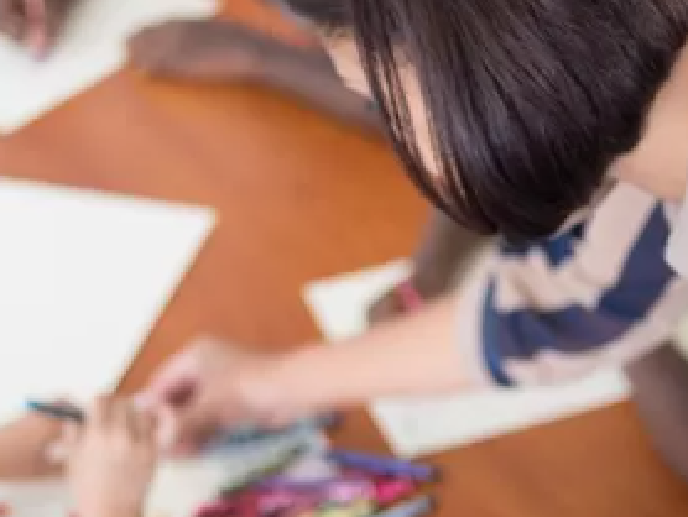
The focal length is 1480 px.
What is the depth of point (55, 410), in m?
1.203
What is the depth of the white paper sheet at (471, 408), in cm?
127.2
